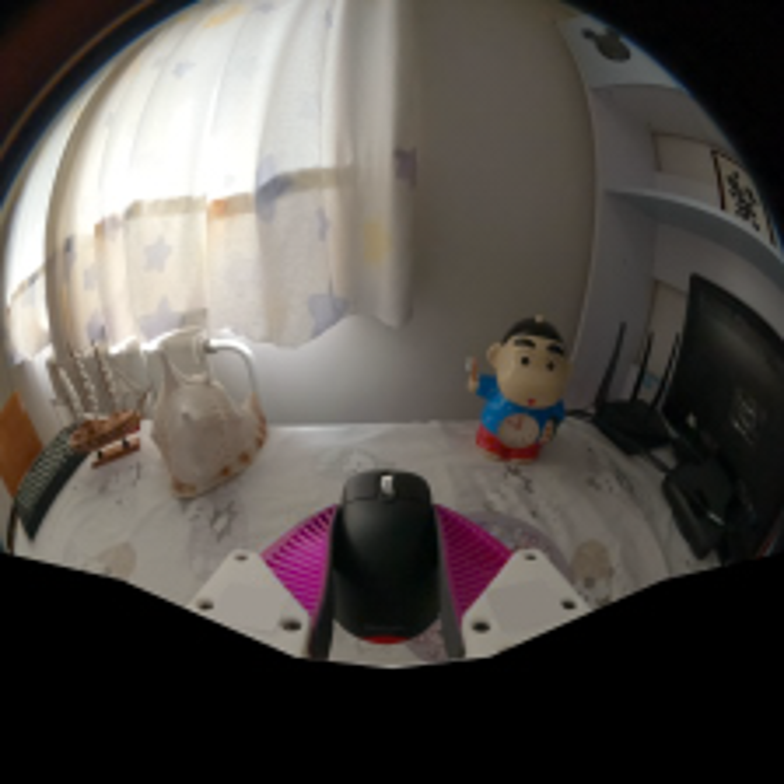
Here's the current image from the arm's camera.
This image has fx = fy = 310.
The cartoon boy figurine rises 0.21 metres from the table.
